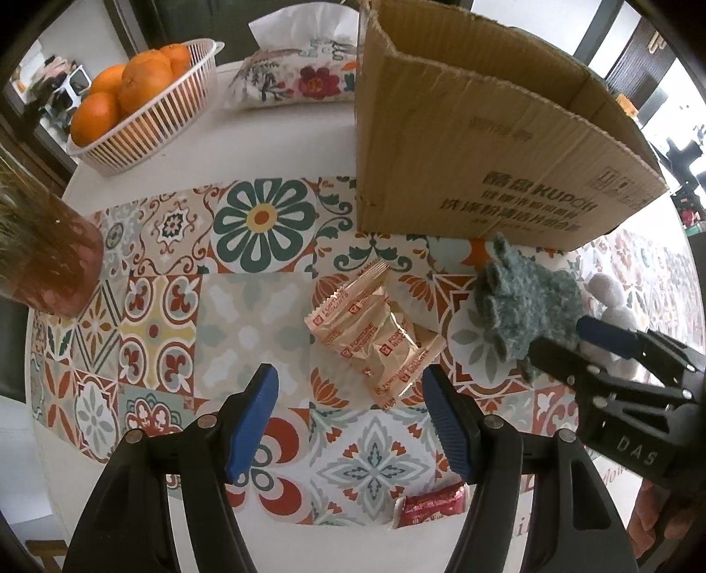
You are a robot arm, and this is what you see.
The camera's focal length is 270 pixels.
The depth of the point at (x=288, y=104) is 253 millimeters.
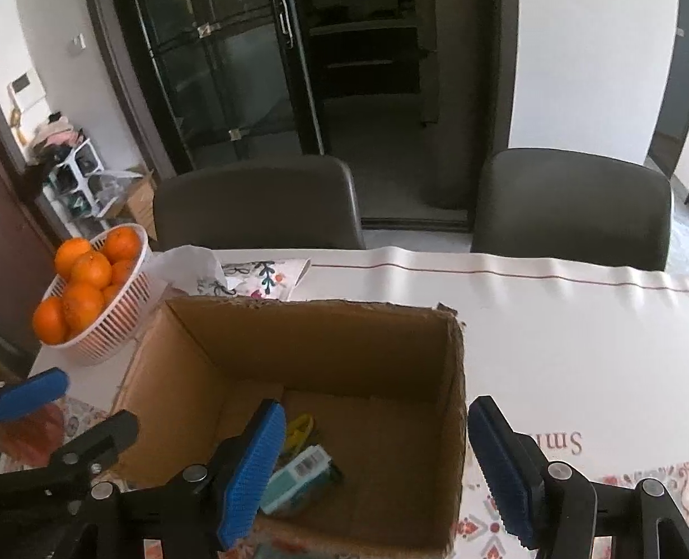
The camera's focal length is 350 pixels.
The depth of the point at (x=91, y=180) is 1333 millimeters.
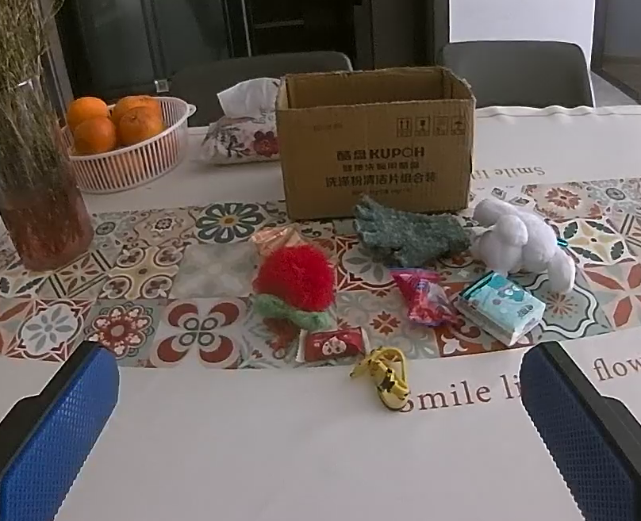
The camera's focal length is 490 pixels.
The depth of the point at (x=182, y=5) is 1576 millimeters.
